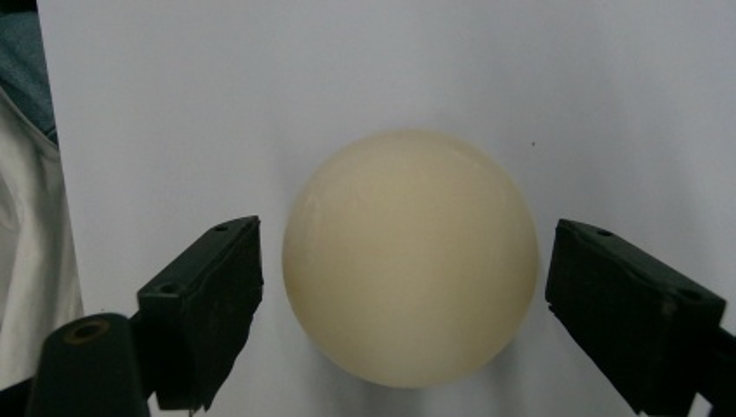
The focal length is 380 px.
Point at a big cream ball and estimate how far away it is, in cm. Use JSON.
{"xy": [410, 238], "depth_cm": 8.9}
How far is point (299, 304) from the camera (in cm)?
9.3
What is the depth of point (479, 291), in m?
0.087
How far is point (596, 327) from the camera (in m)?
0.076
